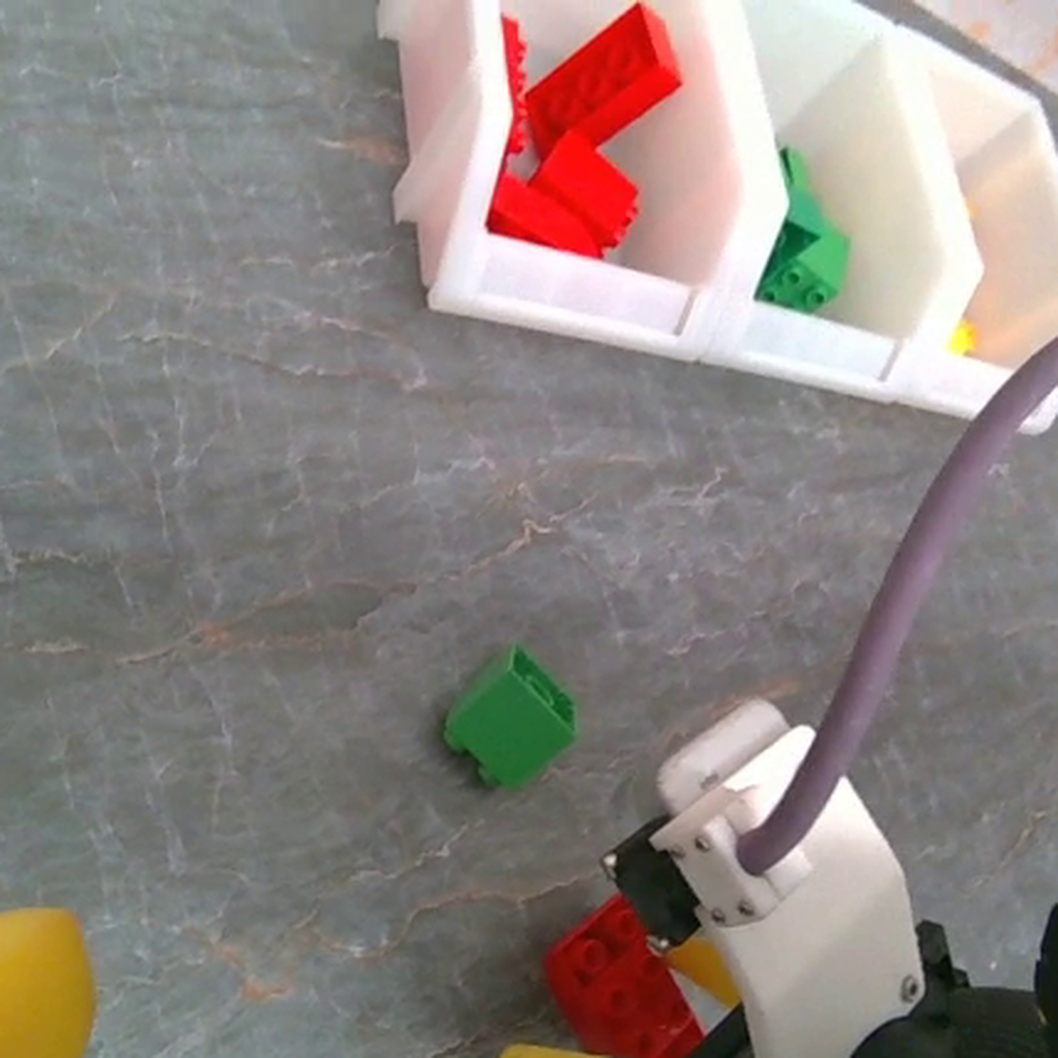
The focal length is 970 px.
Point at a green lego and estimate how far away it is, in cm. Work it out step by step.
Pixel: (509, 718)
Opposite edges: (472, 686), (549, 762)
Size in the image = √((549 − 472)² + (762 − 686)²) = 108 px
Physical size ≈ 3.5 cm
Depth = focal length × physical size / size in the image = 970 × 3.5 / 108 = 31.4 cm
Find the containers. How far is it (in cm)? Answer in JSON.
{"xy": [583, 284], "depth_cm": 35.7}
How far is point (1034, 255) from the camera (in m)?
0.507
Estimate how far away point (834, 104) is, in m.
0.485
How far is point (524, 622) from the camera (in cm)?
34.8
